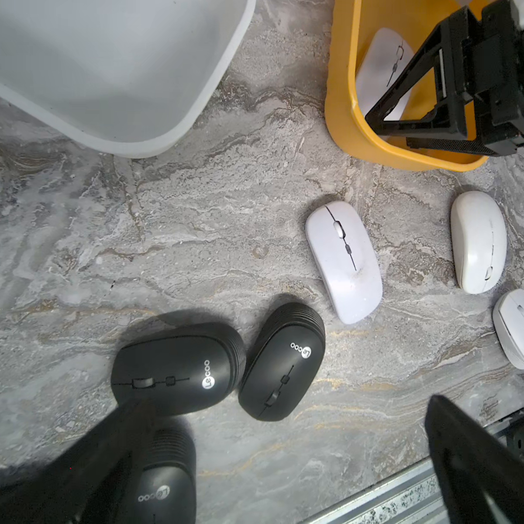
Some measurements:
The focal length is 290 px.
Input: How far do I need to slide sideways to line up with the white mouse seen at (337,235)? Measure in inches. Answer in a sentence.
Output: Measured left/right from the fingertips, the white mouse seen at (337,235) sits 1.7 inches right.
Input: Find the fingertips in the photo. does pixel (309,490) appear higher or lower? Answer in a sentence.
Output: In the photo, pixel (309,490) appears lower than the fingertips.
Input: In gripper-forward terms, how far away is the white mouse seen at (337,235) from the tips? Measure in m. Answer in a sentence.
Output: The axial distance from the jaws to the white mouse seen at (337,235) is 0.178 metres.
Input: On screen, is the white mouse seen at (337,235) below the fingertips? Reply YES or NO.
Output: NO.
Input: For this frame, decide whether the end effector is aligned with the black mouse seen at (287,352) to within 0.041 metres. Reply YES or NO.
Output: NO
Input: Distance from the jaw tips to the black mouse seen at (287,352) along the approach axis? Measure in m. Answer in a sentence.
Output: Looking down the gripper's axis, the fingertips are behind the black mouse seen at (287,352) by 0.117 metres.
